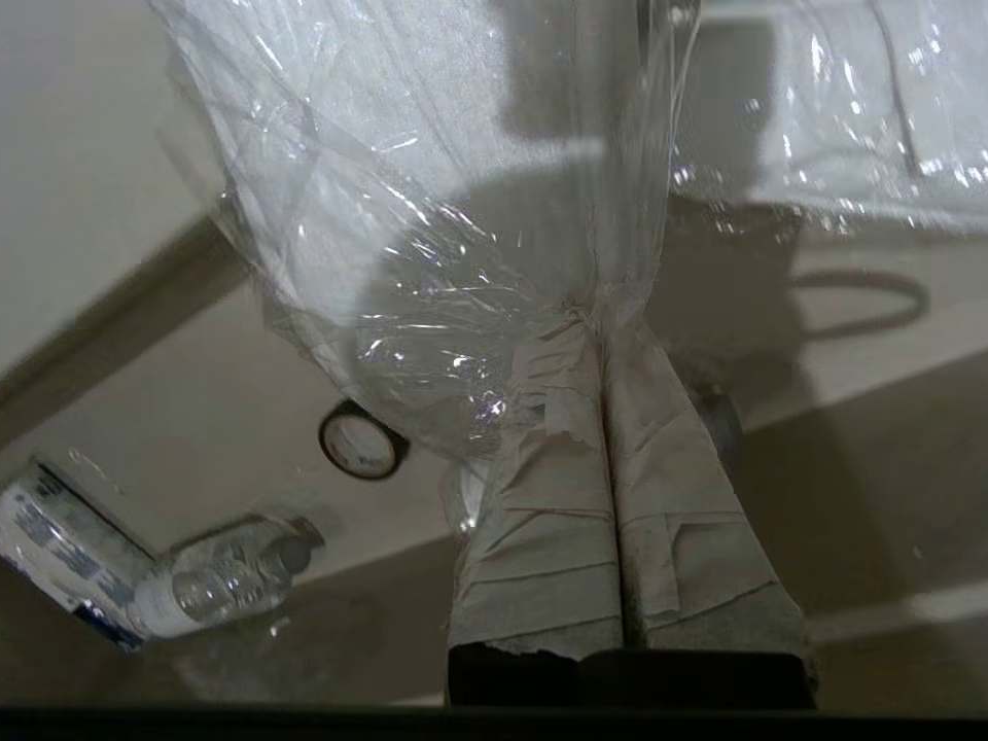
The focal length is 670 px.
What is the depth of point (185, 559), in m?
0.574
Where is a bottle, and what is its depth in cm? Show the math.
Pixel: (222, 579)
Edge pixels: (207, 536), (234, 618)
Apparent span = √((234 − 207)² + (618 − 536)²) = 86 px
Physical span ≈ 7.5 cm
Depth = focal length × physical span ÷ apparent span = 670 × 7.5 ÷ 86 = 58.4 cm
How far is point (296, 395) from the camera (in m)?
0.482
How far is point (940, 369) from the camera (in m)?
0.365
